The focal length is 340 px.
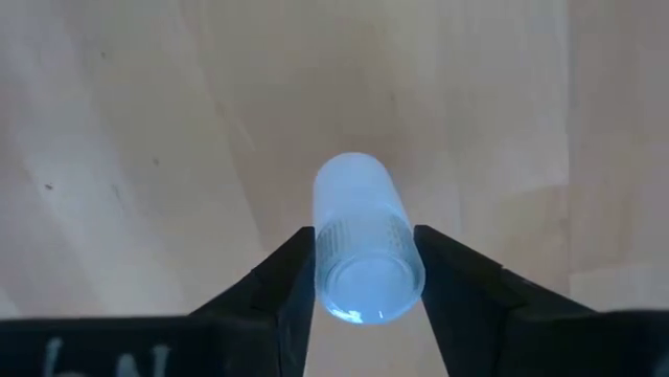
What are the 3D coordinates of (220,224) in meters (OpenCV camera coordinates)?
(-0.054, 0.018, 0.161)

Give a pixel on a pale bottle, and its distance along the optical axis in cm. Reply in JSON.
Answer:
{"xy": [360, 251], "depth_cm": 9.0}

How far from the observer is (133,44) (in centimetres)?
13.5

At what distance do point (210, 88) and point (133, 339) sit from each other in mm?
123

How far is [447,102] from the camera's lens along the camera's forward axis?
0.138 metres

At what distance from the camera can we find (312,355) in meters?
0.186

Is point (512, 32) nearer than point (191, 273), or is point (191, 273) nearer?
point (512, 32)

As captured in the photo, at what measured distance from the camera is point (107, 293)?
0.581ft

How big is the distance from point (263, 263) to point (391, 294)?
0.121 feet

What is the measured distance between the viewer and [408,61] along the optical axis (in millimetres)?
133

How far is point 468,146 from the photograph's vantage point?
5.65 inches

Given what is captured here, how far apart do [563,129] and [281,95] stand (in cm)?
11.8

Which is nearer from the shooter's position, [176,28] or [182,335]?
[182,335]

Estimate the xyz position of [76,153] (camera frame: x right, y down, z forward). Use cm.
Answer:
(-11.6, -1.5, 15.1)

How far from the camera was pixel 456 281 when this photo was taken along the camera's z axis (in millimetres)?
77

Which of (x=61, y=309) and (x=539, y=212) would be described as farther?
(x=61, y=309)

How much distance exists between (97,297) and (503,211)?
210mm

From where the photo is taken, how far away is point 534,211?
0.500 ft
